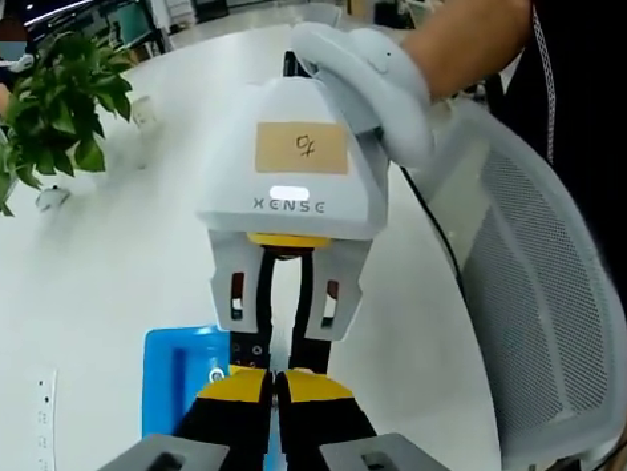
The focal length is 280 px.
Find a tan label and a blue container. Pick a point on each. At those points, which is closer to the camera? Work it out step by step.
Tan label: at (288, 148), depth ≈ 7.6 cm
Blue container: at (182, 358), depth ≈ 29.4 cm
Depths: 7.6 < 29.4
Closer: tan label
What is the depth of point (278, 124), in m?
0.077
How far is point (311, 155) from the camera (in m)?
0.075
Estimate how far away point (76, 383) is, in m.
0.286
